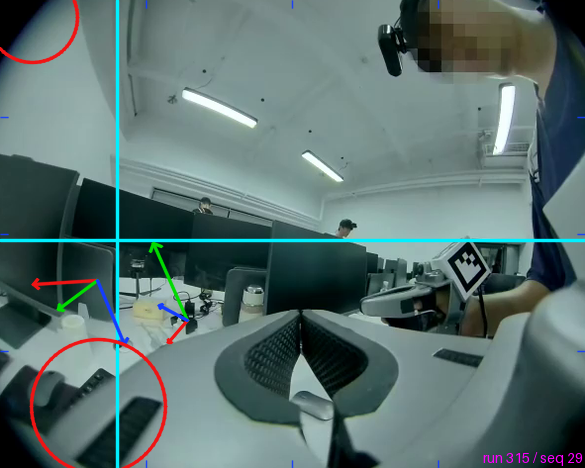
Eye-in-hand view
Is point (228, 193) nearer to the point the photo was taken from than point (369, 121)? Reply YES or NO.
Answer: NO
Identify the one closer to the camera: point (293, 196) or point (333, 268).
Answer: point (333, 268)
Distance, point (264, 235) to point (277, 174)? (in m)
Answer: 3.35 metres
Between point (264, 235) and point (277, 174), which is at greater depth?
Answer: point (277, 174)
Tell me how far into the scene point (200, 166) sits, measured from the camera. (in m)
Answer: 2.67 metres
